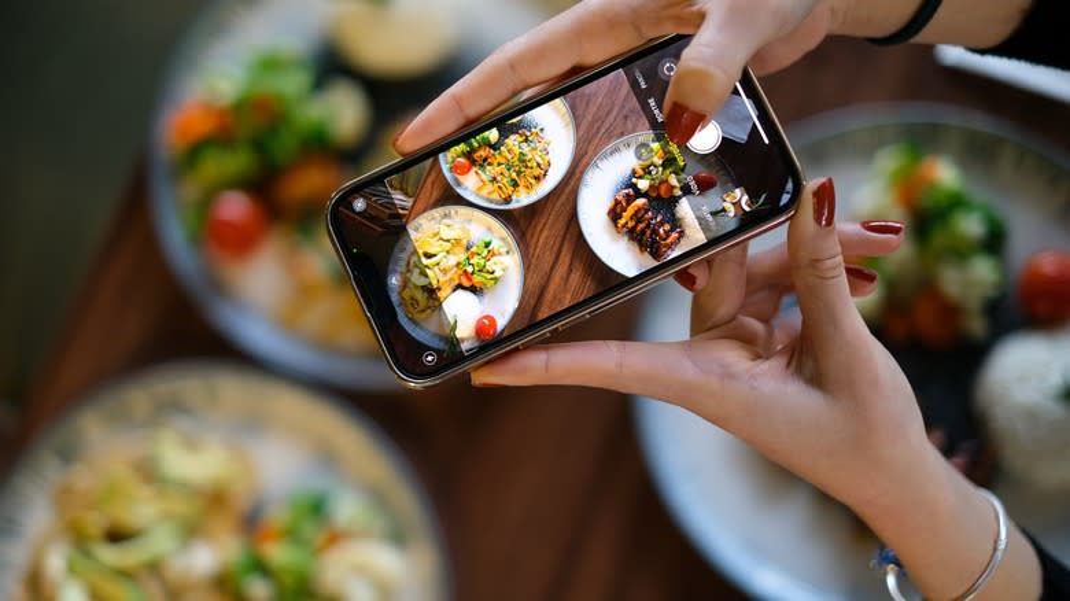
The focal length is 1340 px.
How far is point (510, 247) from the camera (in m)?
0.414
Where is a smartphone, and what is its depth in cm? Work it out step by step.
Pixel: (553, 213)
Edges: (355, 291), (779, 126)
Size in pixels = √((779 − 355)² + (291 − 126)²) = 455 px
Physical size ≈ 14.0 cm
Depth = focal length × physical size / size in pixels = 1340 × 14.0 / 455 = 41.2 cm
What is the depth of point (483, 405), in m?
0.602
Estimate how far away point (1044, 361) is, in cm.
54.4
